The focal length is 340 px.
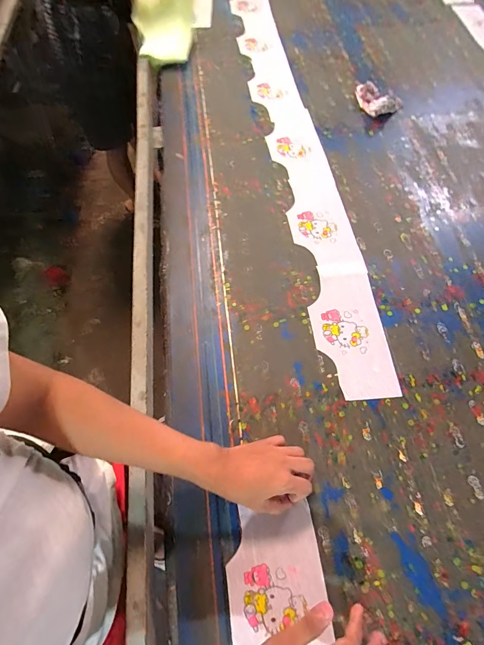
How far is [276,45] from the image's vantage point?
3.671 feet

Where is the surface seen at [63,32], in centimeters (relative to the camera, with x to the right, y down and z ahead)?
(-75.4, -122.3, 144.9)

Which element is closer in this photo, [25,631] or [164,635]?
[25,631]

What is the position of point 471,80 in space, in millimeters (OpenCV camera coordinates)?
(716, -755, 1072)

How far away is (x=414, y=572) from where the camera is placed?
0.500 metres

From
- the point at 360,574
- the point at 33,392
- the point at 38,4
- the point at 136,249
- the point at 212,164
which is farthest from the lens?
the point at 38,4

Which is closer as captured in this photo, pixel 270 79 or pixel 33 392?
pixel 33 392

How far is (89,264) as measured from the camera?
6.538 ft

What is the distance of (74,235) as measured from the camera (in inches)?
84.30

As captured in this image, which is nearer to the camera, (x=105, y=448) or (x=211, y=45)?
(x=105, y=448)

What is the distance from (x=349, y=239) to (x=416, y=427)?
41.1cm

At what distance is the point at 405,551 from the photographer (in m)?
0.512

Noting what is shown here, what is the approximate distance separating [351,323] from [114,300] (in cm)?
148.2

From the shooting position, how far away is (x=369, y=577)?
494 mm

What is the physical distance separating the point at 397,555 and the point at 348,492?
0.343 ft

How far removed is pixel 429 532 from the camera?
52.1cm

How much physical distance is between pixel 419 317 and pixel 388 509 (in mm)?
360

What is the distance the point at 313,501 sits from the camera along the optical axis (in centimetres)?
53.3

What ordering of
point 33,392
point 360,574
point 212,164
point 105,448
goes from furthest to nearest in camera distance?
point 212,164 > point 360,574 > point 105,448 > point 33,392

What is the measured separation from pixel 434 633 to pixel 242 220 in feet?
2.529

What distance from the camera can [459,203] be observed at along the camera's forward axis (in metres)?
0.836

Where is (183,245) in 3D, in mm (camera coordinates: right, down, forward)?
(-128, -170, 760)

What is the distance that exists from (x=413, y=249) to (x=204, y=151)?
56.8 centimetres
